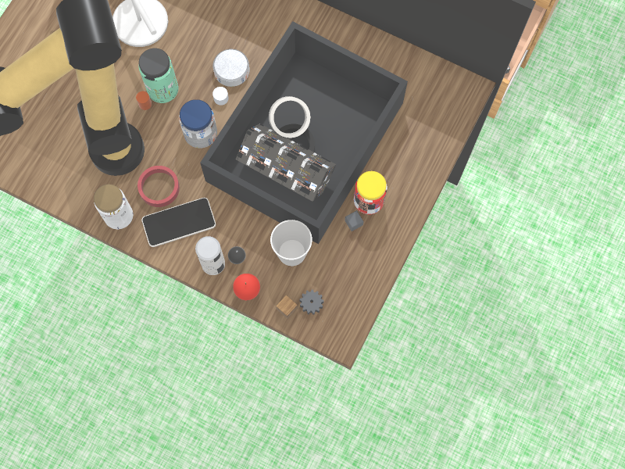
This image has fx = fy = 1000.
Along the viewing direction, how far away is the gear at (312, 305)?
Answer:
219 centimetres.
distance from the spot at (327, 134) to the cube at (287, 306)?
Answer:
43 centimetres.
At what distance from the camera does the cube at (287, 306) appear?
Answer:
217 centimetres.
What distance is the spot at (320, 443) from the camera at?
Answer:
283 centimetres.
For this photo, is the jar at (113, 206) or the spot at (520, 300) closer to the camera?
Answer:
The jar at (113, 206).
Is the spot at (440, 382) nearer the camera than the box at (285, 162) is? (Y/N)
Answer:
N.
